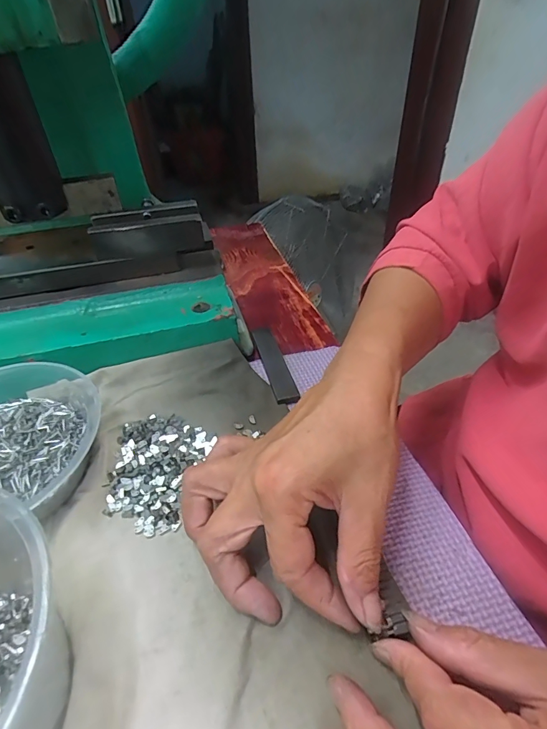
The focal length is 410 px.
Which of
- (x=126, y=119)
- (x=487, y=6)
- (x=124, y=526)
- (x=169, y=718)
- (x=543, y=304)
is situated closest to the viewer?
(x=169, y=718)

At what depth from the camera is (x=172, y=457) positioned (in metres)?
0.265

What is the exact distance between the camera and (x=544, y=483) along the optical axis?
24.6 centimetres

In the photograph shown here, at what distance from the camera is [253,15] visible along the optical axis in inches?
74.11

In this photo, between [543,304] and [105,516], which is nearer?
[105,516]

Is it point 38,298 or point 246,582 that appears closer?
point 246,582

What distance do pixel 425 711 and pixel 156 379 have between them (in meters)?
0.249

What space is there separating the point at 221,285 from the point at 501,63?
1335 mm

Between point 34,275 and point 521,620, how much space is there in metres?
0.380

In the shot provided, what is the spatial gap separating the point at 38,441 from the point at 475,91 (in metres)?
1.491

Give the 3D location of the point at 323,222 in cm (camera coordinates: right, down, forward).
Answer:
(16.4, -47.2, 136.3)

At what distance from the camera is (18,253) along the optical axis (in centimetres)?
33.6

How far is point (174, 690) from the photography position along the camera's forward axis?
0.181 metres

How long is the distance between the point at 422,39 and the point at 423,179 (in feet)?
1.307

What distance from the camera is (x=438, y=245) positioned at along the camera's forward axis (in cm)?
29.8

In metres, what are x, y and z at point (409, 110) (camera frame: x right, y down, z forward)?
(0.445, -0.830, 1.344)

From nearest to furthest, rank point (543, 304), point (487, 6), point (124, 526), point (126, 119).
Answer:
point (124, 526) < point (543, 304) < point (126, 119) < point (487, 6)

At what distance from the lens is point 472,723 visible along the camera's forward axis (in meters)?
0.140

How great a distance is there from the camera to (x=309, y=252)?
1.371m

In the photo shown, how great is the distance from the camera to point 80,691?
18.2 cm

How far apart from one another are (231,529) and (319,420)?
68 mm

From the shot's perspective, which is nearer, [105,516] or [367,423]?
[367,423]

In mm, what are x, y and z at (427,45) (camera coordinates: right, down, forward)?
(455, -946, 1219)
